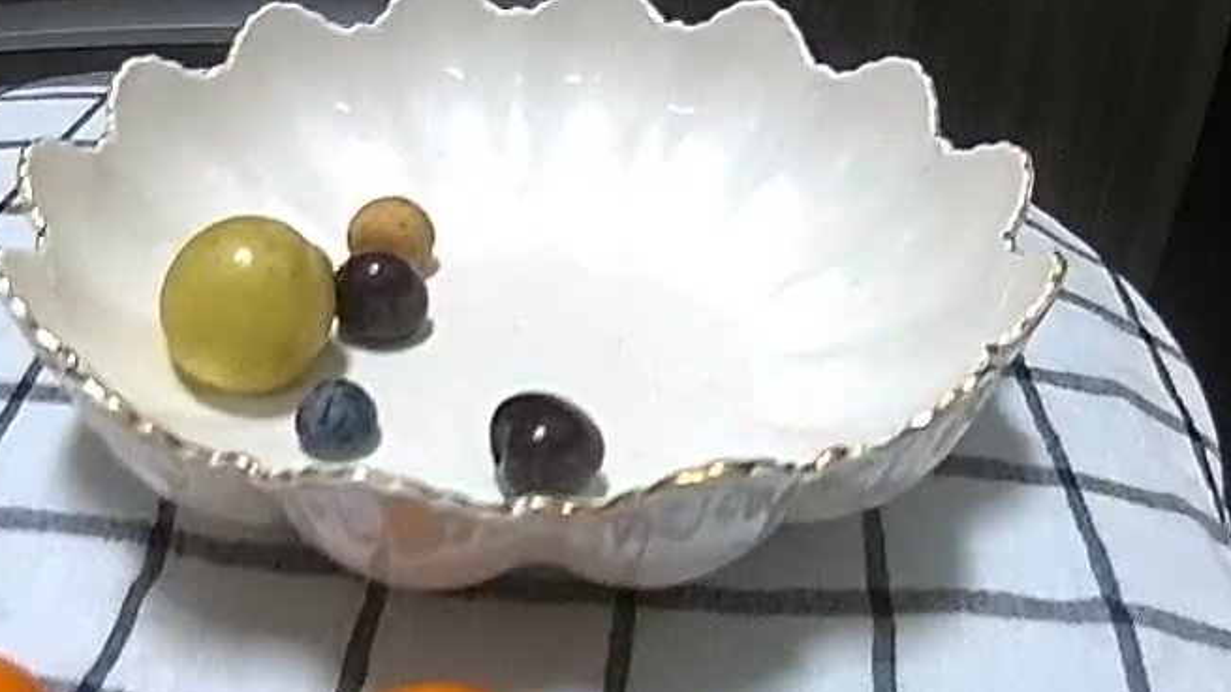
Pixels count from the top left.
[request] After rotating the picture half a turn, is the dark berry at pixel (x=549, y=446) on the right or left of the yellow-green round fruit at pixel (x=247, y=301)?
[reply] left
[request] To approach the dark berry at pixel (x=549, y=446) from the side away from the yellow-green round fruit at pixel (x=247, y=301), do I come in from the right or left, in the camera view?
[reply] right
